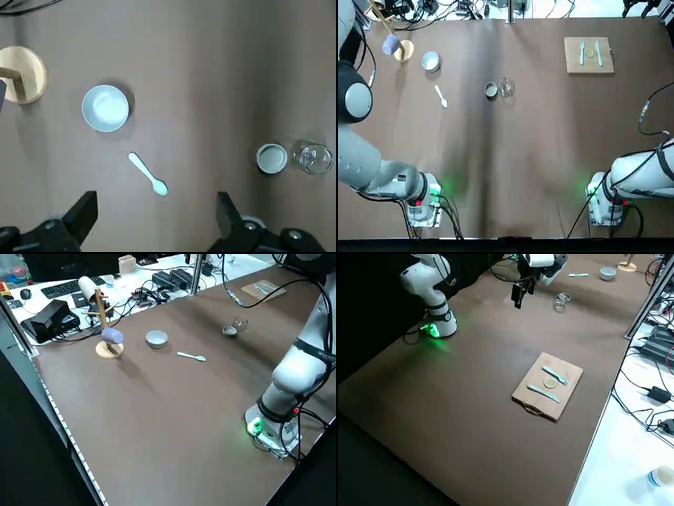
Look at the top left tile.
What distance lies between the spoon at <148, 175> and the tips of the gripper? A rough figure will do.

0.44 meters

